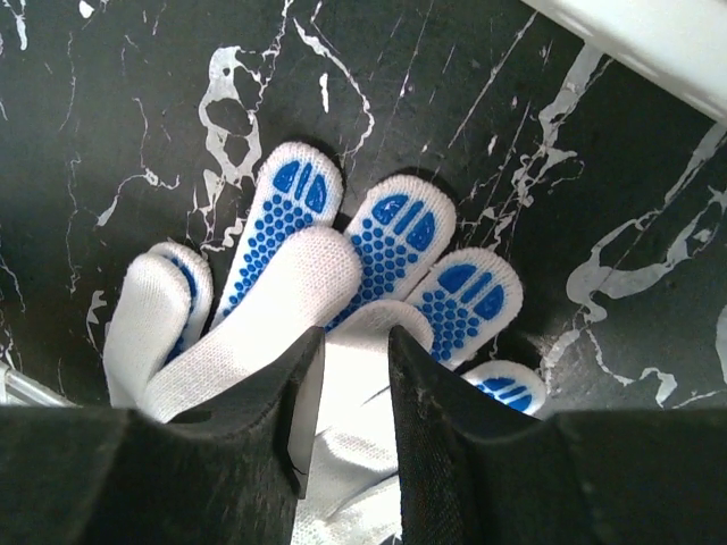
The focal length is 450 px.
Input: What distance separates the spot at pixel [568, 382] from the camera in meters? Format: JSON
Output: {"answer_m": 0.144}
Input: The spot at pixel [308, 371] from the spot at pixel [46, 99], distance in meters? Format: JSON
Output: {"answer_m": 0.157}
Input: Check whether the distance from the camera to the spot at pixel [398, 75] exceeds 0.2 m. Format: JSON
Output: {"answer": false}
